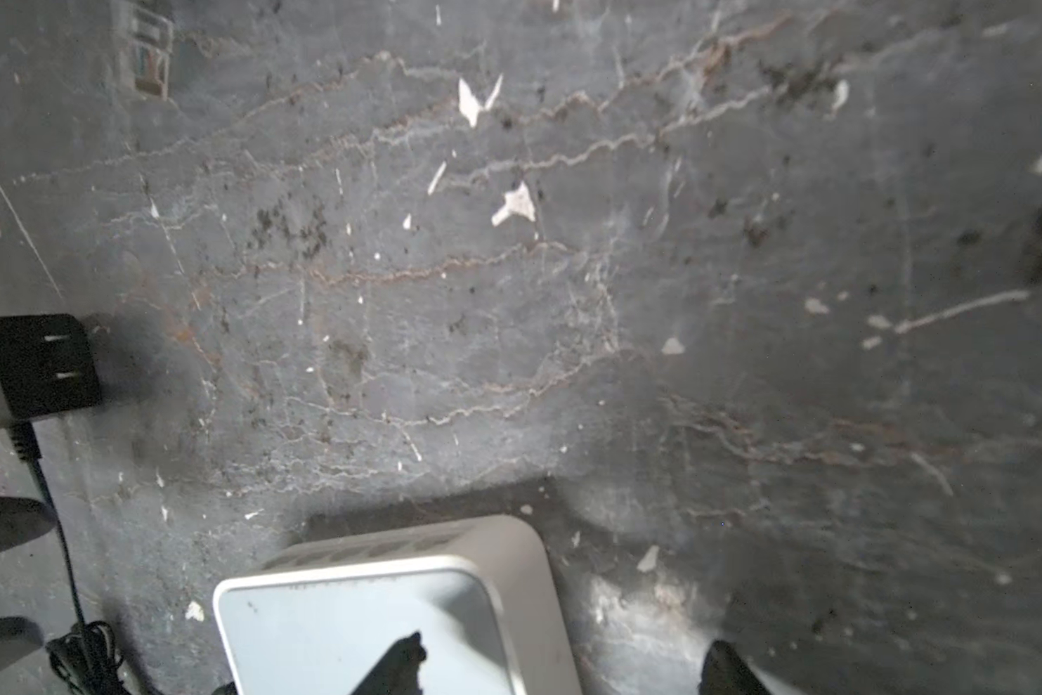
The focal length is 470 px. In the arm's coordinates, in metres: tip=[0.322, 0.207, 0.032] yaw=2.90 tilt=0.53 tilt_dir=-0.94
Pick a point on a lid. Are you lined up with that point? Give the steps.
Lid: pixel (324, 655)
Where the gripper would land: (594, 604)
Offset right in the picture ≈ -0.062 m
Offset up in the picture ≈ -0.014 m
Picture right, in the arm's axes = (cos(yaw), sin(yaw)) = (cos(2.90), sin(2.90)) = (-0.971, 0.239)
Picture up, in the arm's axes = (-sin(yaw), cos(yaw)) = (-0.239, -0.971)
Move = offset right · picture right + offset up · picture up = -0.062 · (-0.971, 0.239) + (-0.014) · (-0.239, -0.971) = (0.064, -0.001) m
New position = tip + move = (0.322, 0.207) + (0.064, -0.001) = (0.386, 0.206) m
Length of the move = √(0.064² + (-0.001)²) = 0.064 m
Lined up (within 0.02 m)? 0.064 ≥ 0.02, so no
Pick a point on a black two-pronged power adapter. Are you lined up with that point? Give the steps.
Black two-pronged power adapter: pixel (25, 370)
Where the gripper would land: (594, 604)
Offset right in the picture ≈ -0.211 m
Offset up in the picture ≈ 0.048 m
Picture right, in the arm's axes = (cos(yaw), sin(yaw)) = (cos(2.90), sin(2.90)) = (-0.971, 0.239)
Picture up, in the arm's axes = (-sin(yaw), cos(yaw)) = (-0.239, -0.971)
Move = offset right · picture right + offset up · picture up = -0.211 · (-0.971, 0.239) + 0.048 · (-0.239, -0.971) = (0.193, -0.097) m
New position = tip + move = (0.322, 0.207) + (0.193, -0.097) = (0.515, 0.110) m
Length of the move = √(0.193² + (-0.097)²) = 0.216 m
Lined up (within 0.02 m)? 0.216 ≥ 0.02, so no
